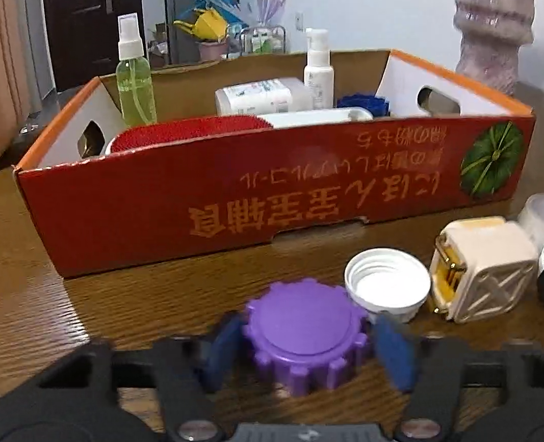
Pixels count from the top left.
larger camera distance the tissue pack at pixel 257,97 or the purple ridged cap at pixel 305,339:
The tissue pack
3D distance between the white pump bottle at pixel 319,69 and the tissue pack at pixel 257,97:
2.6 inches
less depth (the green spray bottle at pixel 137,81 vs the cream plug adapter at pixel 486,267):
The cream plug adapter
viewer distance to the white pump bottle at pixel 319,69:
13.3 inches
the red cardboard box at pixel 262,201 camera range:
8.0 inches
Euclidean distance the green spray bottle at pixel 137,81 to the cream plug adapter at pixel 486,267:
12.0 inches
range to the point at 136,333:
6.7 inches
